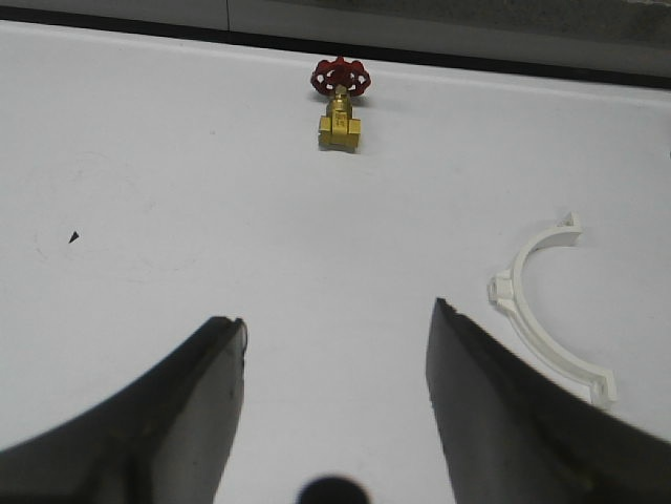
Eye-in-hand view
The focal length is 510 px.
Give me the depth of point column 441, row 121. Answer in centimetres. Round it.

48 cm or so.

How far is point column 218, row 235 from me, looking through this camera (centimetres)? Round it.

I'd estimate 38 cm.

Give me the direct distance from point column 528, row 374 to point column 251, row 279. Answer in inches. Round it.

Estimated: 11 in.

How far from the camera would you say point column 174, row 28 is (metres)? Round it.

I'd estimate 0.49 m.

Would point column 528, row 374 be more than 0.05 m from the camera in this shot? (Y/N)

Y

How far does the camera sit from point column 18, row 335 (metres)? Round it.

Approximately 0.32 m.

